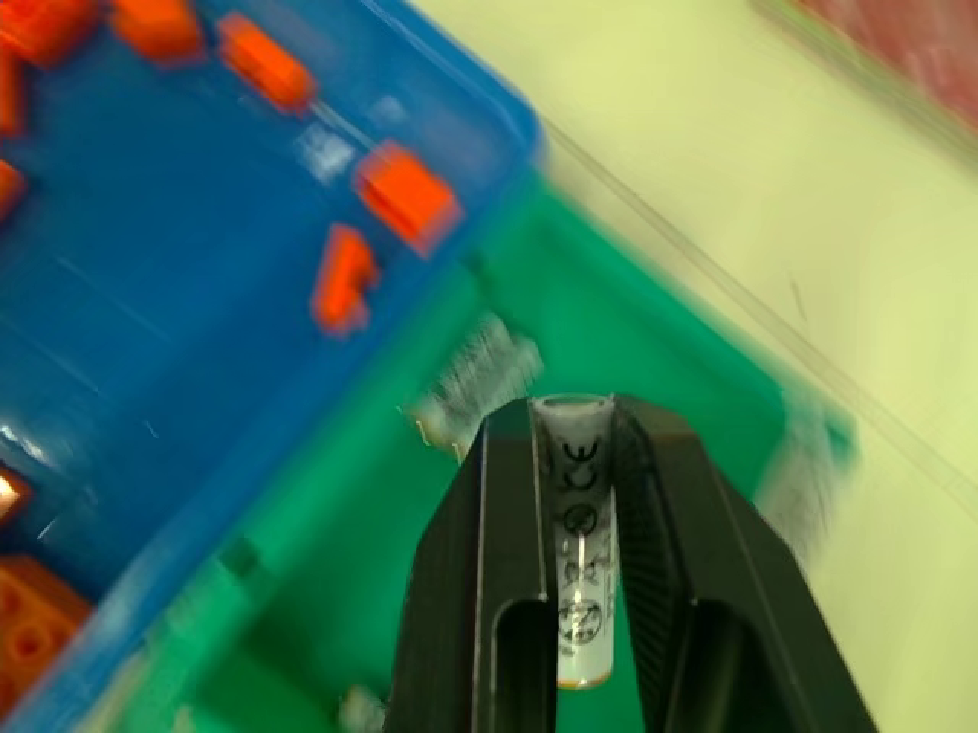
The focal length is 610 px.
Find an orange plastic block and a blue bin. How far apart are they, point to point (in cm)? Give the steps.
Orange plastic block: pixel (249, 52), depth ≈ 21.4 cm
Blue bin: pixel (168, 365), depth ≈ 19.4 cm
Offset across the image ≈ 11.4 cm
Depth offset = 21.4 - 19.4 = 2.0 cm
Straight-line distance = sqrt(offset across the image^2 + depth offset^2) = sqrt(11.4^2 + 2.0^2) = 11.6 cm
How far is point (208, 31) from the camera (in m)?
0.215
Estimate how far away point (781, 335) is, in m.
0.280
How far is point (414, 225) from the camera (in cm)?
20.5
